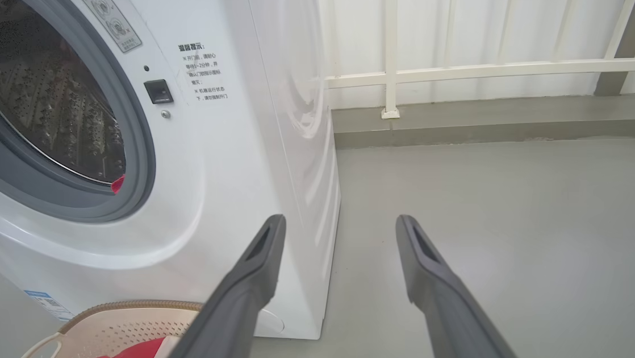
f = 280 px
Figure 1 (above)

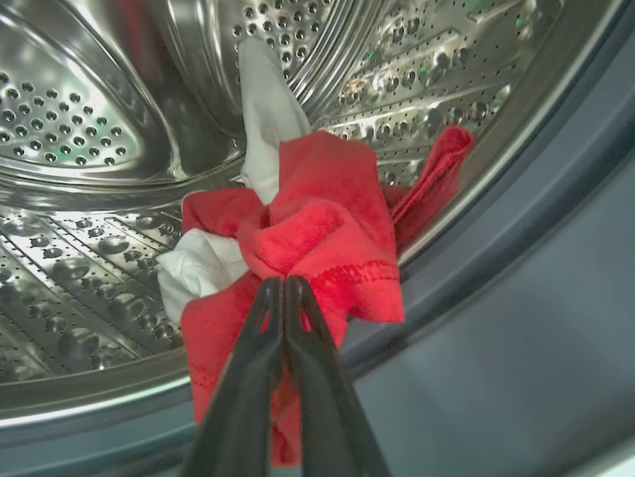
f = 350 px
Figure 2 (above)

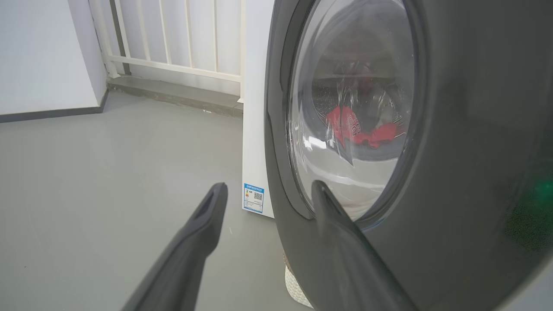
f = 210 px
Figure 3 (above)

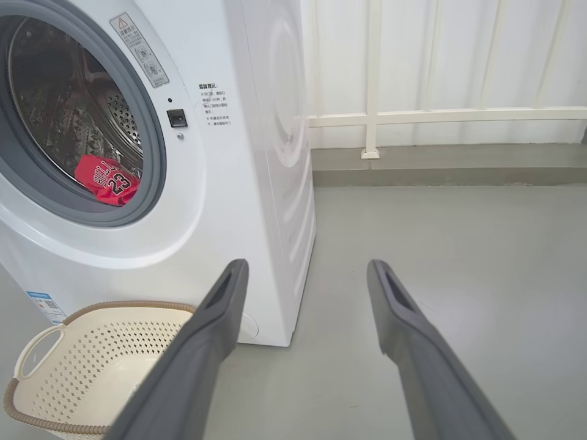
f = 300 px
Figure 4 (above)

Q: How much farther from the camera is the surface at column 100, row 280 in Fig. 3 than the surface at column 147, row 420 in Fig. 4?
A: 0.384 metres.
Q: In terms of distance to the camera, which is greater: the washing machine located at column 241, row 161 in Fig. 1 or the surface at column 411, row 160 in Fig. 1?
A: The surface at column 411, row 160 in Fig. 1.
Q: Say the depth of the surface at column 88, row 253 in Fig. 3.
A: Around 0.476 metres.
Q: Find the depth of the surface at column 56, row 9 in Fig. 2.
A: Around 0.243 metres.
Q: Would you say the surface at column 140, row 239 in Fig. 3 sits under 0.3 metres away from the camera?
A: No.
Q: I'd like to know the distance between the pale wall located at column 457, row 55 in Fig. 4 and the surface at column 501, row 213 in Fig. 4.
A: Around 0.585 metres.
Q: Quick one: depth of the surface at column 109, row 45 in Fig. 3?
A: Around 1.188 metres.
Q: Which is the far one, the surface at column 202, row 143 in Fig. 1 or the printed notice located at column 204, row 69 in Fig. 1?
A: The surface at column 202, row 143 in Fig. 1.
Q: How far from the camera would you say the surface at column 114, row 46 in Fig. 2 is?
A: Around 0.270 metres.
